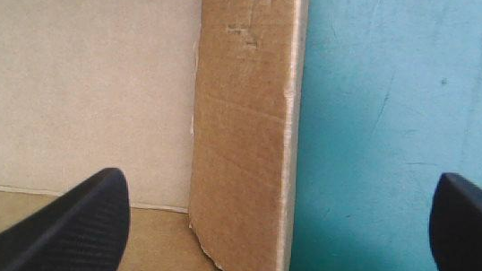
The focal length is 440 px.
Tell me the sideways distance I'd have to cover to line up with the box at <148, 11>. left 0.088 m
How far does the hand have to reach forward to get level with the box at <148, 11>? 0.197 m
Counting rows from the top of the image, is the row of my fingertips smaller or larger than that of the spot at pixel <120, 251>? smaller
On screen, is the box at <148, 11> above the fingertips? yes
